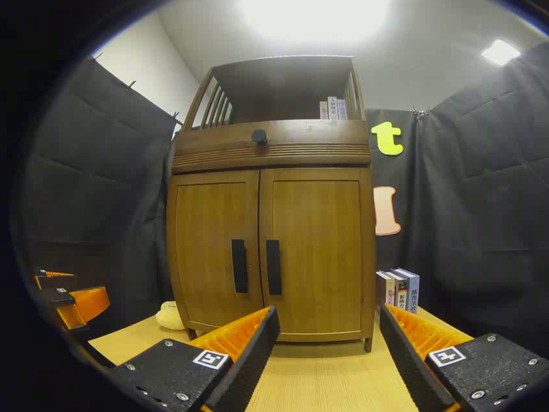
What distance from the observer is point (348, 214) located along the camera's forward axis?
456 millimetres

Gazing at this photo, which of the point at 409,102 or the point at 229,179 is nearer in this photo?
the point at 229,179

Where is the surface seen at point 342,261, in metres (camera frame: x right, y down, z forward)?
(0.153, 0.146, 0.445)

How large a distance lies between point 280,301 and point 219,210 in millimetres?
292

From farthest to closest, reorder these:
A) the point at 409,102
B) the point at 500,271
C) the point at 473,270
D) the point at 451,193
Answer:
the point at 409,102, the point at 451,193, the point at 473,270, the point at 500,271

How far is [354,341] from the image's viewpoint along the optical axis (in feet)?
1.607

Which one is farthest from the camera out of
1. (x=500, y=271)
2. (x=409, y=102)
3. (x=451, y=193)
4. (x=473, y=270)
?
(x=409, y=102)

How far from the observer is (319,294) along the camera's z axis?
0.445m

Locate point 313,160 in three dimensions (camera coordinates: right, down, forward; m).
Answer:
(0.092, -0.127, 0.488)

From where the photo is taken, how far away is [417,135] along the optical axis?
97.5 cm

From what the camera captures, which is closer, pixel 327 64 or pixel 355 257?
pixel 355 257

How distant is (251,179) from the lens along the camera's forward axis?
0.503 m

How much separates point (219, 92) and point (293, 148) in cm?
62.5

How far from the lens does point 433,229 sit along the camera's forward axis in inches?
31.78

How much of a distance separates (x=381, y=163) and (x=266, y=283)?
99.0 cm

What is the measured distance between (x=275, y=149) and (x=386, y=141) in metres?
0.886

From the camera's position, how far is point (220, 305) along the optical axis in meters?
0.471

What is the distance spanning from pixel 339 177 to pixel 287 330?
18.25 inches

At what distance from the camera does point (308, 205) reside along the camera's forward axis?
0.476 m

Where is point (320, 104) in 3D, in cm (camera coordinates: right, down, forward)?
(17.6, -51.2, 80.1)

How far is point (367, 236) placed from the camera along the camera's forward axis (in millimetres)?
440

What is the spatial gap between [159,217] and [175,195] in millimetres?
718

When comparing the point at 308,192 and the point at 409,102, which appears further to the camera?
the point at 409,102
